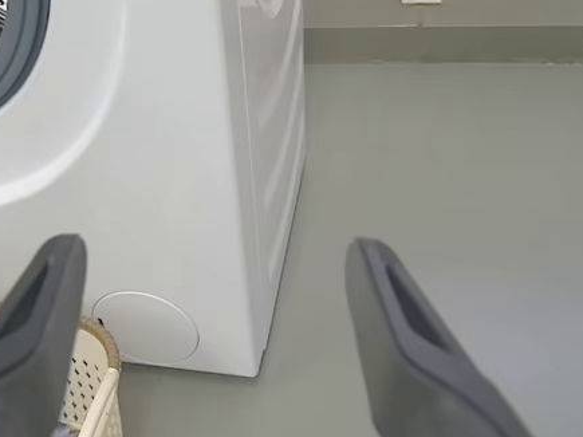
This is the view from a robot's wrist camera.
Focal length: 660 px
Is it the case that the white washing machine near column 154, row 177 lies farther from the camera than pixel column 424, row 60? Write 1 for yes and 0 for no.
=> 0
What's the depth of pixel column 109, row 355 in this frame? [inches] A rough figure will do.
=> 21
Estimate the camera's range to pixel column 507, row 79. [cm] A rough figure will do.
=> 112
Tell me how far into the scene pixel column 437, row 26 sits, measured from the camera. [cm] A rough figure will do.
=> 115
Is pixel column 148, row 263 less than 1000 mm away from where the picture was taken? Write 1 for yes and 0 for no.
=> 1
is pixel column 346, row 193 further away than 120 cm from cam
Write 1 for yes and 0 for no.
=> 0
